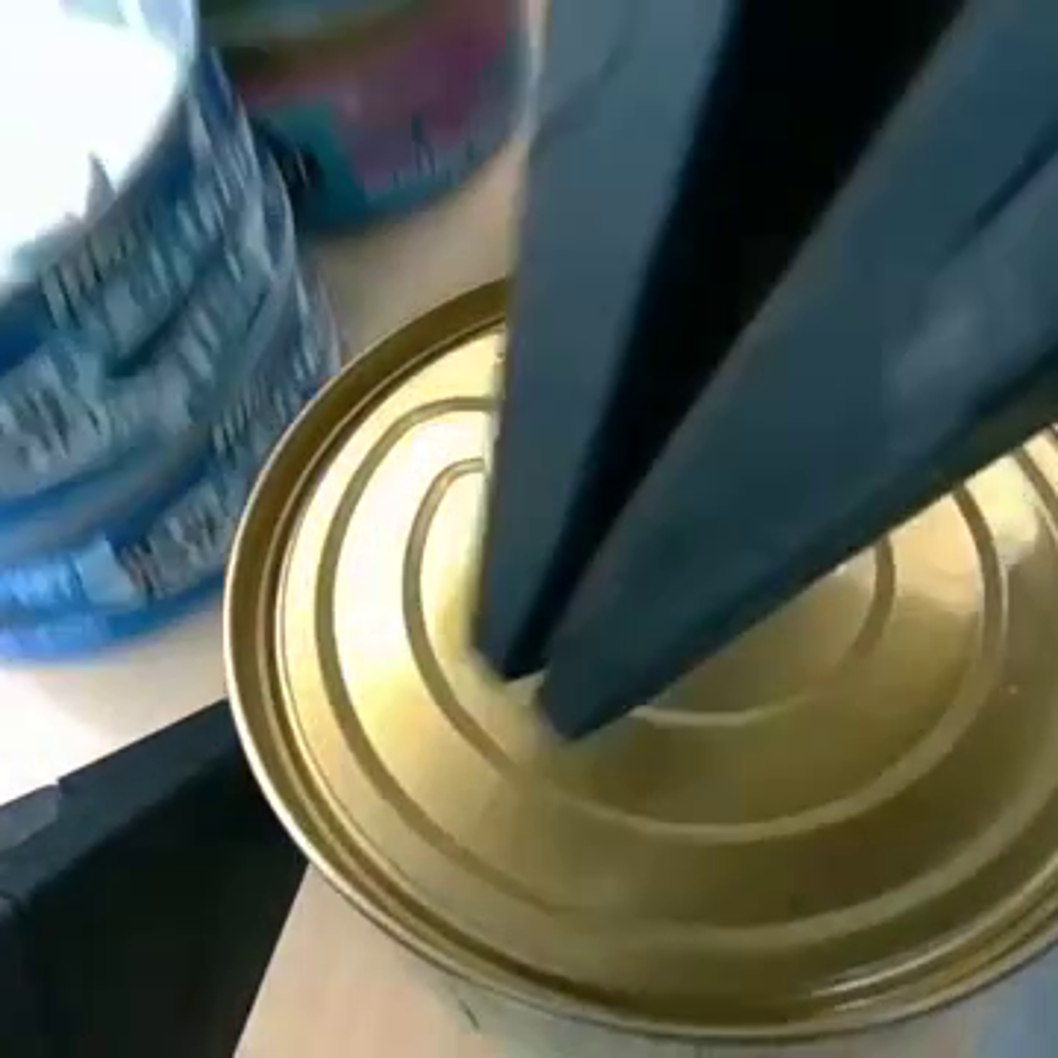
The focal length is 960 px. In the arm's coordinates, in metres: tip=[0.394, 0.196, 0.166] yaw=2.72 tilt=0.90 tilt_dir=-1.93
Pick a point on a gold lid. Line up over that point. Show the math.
Gold lid: pixel (630, 747)
Going straight down, the gripper lands at: (696, 705)
Gap right in the picture ≈ -0.006 m
Gap up in the picture ≈ -0.015 m
Picture right, in the arm's axes = (cos(yaw), sin(yaw)) = (cos(2.72), sin(2.72)) = (-0.912, 0.409)
Picture up, in the arm's axes = (-sin(yaw), cos(yaw)) = (-0.409, -0.912)
Move = gap right * picture right + gap up * picture up = -0.006 * (-0.912, 0.409) + (-0.015) * (-0.409, -0.912) = (0.012, 0.011) m
New position = tip + move = (0.394, 0.196) + (0.012, 0.011) = (0.406, 0.207) m
Length of the move = sqrt(0.012^2 + 0.011^2) = 0.016 m
Lined up before the move (within 0.02 m)? 0.016 < 0.02, so yes
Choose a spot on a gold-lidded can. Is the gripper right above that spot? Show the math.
Gold-lidded can: pixel (950, 768)
Going straight down, the gripper lands at: (696, 705)
Gap right in the picture ≈ 0.019 m
Gap up in the picture ≈ -0.016 m
Picture right, in the arm's axes = (cos(yaw), sin(yaw)) = (cos(2.72), sin(2.72)) = (-0.912, 0.409)
Picture up, in the arm's axes = (-sin(yaw), cos(yaw)) = (-0.409, -0.912)
Move = gap right * picture right + gap up * picture up = 0.019 * (-0.912, 0.409) + (-0.016) * (-0.409, -0.912) = (-0.011, 0.022) m
New position = tip + move = (0.394, 0.196) + (-0.011, 0.022) = (0.383, 0.218) m
Length of the move = sqrt((-0.011)^2 + 0.022^2) = 0.025 m
Lined up (within 0.02 m)? 0.025 >= 0.02, so no
